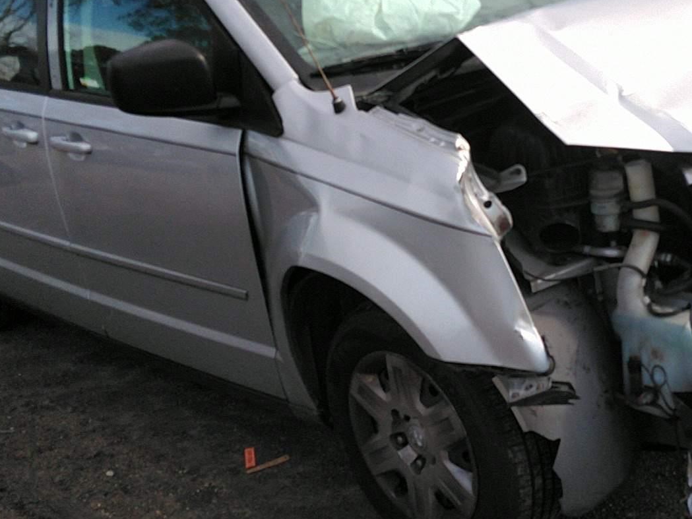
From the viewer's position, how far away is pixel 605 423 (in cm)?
332

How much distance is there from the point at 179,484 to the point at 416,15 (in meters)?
1.79

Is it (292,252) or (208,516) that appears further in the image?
(208,516)

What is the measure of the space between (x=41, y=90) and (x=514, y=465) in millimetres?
2361

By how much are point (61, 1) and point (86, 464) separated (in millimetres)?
1639

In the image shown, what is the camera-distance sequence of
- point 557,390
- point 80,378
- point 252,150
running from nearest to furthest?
point 557,390 → point 252,150 → point 80,378

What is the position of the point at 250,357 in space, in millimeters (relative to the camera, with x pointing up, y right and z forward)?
(-297, -288, 4175)

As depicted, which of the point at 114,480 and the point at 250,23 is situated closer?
the point at 250,23

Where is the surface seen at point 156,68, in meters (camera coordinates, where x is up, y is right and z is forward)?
(0.51, -0.50, 3.62)

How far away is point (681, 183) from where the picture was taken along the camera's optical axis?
324 centimetres

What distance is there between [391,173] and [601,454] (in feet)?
2.87

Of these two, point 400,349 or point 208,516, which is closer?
point 400,349

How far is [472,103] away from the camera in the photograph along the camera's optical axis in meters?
3.66

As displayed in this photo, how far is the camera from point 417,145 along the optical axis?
3.28 m

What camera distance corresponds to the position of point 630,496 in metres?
3.95

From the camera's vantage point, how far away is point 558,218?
10.9 ft

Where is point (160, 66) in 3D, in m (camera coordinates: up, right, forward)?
(0.52, -0.49, 3.62)

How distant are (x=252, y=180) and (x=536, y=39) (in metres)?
0.97

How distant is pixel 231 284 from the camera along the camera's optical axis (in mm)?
4098

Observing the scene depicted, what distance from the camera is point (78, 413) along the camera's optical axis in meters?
5.45

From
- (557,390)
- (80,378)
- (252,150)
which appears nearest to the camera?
(557,390)

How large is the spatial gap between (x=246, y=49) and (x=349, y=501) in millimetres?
1462

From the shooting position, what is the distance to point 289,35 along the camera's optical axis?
3851mm
